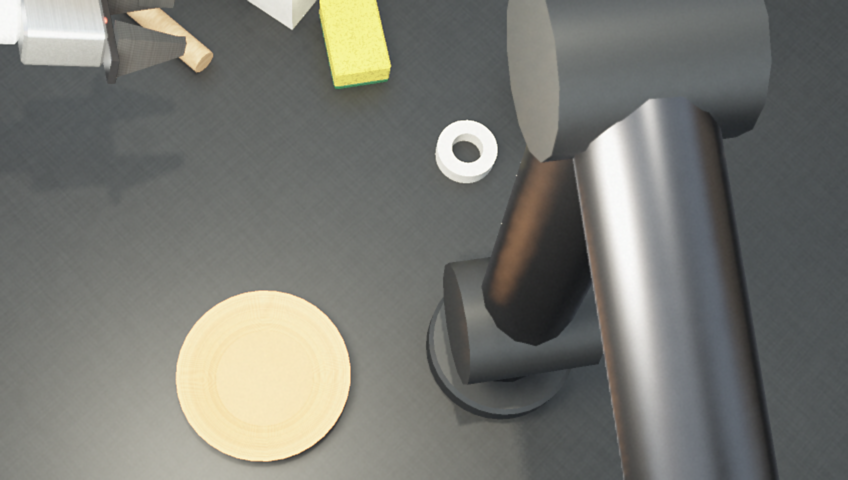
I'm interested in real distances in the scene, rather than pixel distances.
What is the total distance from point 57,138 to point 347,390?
37.5cm

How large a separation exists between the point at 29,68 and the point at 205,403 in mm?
381

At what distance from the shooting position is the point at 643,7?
59.7 cm

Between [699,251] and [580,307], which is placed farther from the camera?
[580,307]

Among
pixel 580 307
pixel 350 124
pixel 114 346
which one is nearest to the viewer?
pixel 580 307

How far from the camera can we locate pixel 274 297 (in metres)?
1.095

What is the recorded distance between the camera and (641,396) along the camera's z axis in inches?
23.84

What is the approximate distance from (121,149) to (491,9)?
404 millimetres

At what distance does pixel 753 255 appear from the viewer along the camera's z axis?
1.178 meters

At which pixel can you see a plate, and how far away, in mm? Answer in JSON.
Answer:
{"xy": [263, 375], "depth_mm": 1088}

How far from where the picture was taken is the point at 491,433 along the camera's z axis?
3.598 ft

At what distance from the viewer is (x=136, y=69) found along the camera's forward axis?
2.874ft

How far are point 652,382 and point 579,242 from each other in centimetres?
18.8

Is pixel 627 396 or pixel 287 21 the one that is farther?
pixel 287 21

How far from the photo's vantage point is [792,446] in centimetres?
112.1

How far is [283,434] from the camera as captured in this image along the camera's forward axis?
42.01 inches

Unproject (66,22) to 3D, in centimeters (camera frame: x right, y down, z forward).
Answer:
(-25.3, -15.4, 83.8)

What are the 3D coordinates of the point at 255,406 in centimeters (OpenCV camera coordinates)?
(-15.3, 15.2, 107.9)
